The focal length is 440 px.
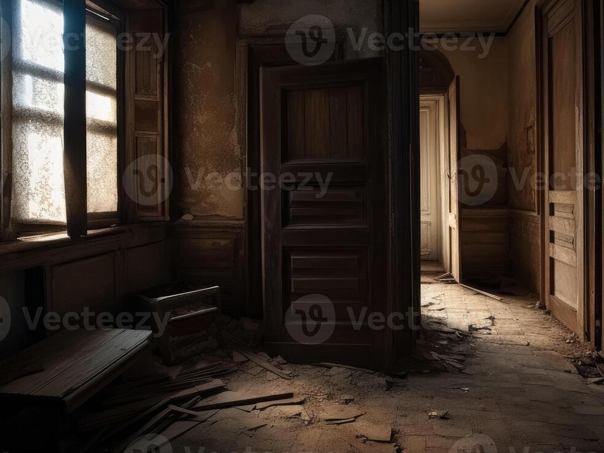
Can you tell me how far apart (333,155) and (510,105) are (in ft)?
14.0

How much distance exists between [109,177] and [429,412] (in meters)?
2.81

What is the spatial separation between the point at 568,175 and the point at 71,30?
4.09 meters

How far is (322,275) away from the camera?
3.36 metres

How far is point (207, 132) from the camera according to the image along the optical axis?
3796 millimetres

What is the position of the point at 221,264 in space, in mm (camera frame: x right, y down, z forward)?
(-654, 311, 3849)

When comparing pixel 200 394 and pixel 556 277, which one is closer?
pixel 200 394

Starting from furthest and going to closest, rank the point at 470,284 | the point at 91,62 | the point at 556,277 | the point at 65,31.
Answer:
the point at 470,284 → the point at 556,277 → the point at 91,62 → the point at 65,31

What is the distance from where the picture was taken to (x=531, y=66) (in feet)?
16.9

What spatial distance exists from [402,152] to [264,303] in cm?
156

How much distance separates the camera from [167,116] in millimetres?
3707

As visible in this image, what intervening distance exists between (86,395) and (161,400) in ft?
2.28

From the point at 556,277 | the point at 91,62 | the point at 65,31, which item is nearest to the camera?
the point at 65,31

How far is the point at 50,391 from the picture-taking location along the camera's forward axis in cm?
208

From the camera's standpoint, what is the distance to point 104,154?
3.51 metres

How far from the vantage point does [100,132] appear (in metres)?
3.46

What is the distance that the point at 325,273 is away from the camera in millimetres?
3348

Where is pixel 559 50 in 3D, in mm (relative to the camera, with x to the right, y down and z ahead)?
(2544, -1745, 4046)

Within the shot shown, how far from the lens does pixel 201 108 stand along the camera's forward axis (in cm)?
379

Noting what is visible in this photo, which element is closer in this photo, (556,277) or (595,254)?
(595,254)

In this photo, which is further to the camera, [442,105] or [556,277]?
[442,105]

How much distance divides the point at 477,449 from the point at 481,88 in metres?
5.62

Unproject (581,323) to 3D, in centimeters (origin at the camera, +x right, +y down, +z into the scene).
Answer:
(237, 83, 358)
